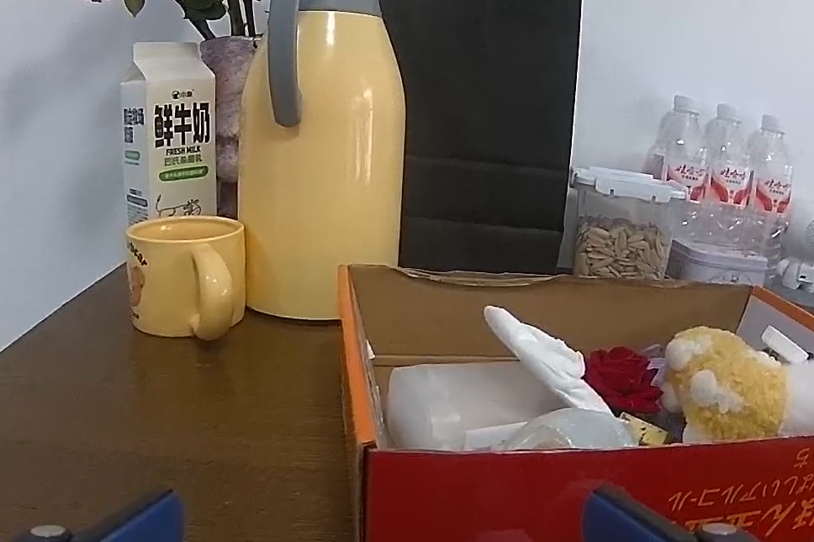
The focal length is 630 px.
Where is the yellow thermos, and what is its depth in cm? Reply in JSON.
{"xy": [322, 155], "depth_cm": 45.9}
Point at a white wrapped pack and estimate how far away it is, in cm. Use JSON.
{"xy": [545, 357], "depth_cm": 28.9}
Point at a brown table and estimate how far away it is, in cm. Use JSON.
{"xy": [95, 449], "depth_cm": 31.2}
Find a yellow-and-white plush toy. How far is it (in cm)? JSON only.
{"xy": [768, 391], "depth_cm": 26.5}
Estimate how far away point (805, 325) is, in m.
0.377
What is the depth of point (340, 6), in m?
0.439
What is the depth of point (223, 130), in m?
0.566
